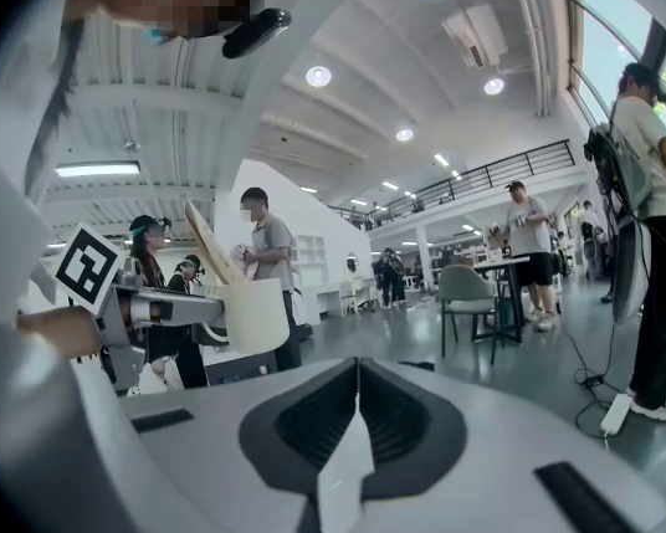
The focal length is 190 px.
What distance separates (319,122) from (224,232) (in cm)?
547.5

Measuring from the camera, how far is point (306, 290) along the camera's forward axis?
11.420 feet

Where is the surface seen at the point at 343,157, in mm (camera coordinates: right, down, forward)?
(336, -4554, 7169)

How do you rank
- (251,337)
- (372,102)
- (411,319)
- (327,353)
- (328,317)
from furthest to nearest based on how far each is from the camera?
(372,102) > (328,317) > (411,319) > (327,353) > (251,337)

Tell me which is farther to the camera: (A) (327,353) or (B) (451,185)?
(B) (451,185)

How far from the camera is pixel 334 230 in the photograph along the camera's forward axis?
4683mm

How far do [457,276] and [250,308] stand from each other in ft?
4.481

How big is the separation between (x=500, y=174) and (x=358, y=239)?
15.776 ft

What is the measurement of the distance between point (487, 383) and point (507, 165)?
613.9 cm

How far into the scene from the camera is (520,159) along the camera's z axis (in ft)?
10.983

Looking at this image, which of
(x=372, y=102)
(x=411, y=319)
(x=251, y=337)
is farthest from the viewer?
(x=372, y=102)

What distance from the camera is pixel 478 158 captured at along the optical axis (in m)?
4.302

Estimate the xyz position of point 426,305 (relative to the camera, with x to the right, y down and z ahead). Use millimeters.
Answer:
(2013, 848, 3685)

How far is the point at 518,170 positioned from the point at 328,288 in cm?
624.7

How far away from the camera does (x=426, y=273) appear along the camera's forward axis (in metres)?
5.675

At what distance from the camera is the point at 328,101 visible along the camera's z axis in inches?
185.31

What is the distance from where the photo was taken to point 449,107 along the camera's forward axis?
175.62 inches

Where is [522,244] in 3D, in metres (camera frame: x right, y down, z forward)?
(1.925, -0.238, 1.340)

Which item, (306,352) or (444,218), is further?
(444,218)

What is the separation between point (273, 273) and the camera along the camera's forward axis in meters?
1.341

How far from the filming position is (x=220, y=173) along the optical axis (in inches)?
92.18

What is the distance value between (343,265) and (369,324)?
1974 mm

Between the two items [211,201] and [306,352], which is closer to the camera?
[306,352]
